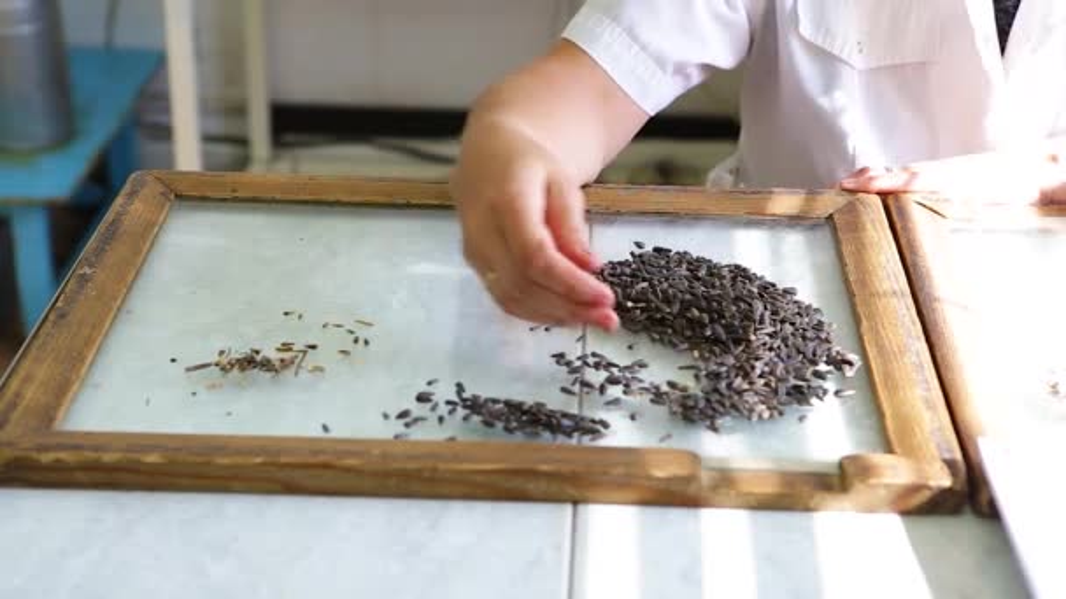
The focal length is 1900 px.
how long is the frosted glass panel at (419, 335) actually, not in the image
474mm
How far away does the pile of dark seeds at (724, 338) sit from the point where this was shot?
1195mm
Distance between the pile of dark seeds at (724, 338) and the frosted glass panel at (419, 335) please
193mm
